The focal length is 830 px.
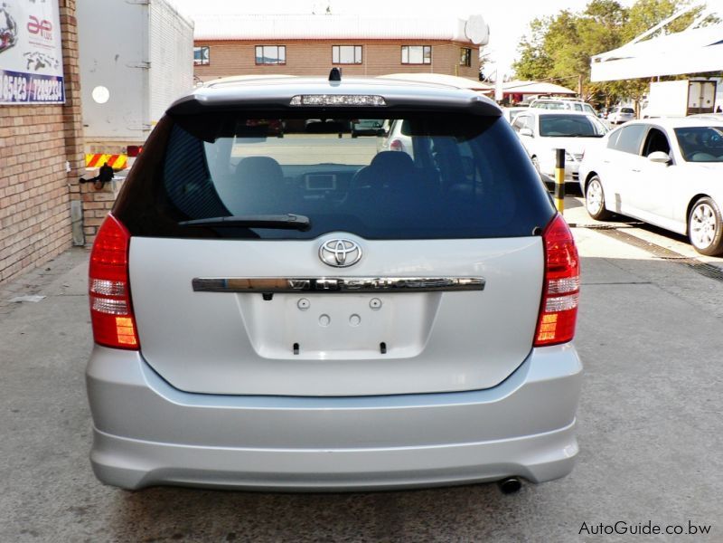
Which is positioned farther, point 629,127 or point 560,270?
point 629,127

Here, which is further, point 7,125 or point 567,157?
point 567,157

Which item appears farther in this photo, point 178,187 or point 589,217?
point 589,217

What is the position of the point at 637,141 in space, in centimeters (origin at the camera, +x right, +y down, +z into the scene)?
(376, -177, 1127)

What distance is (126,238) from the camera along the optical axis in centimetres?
273

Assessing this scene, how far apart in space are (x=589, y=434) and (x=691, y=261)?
218 inches

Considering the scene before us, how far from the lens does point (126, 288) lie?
271 cm

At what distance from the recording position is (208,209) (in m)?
2.73

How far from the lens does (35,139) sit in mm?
8258

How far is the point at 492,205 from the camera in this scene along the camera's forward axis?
9.15 feet

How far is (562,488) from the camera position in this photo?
3670 millimetres

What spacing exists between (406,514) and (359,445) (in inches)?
36.2

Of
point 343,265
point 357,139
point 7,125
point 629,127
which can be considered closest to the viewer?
point 343,265

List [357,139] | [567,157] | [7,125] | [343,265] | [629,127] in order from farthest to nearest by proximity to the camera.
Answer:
[567,157] > [629,127] > [7,125] > [357,139] > [343,265]

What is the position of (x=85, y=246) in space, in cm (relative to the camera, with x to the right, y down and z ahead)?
(-313, -28, 938)

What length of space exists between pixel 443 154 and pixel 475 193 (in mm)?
190

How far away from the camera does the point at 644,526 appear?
3.34m

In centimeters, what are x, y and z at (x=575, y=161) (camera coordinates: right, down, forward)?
(396, -204, 1534)

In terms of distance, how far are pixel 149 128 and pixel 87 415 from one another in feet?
23.2

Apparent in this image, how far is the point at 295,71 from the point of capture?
190 ft

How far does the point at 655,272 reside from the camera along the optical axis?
8.49m

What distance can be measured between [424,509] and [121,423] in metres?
1.39

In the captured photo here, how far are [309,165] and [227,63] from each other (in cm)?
5734
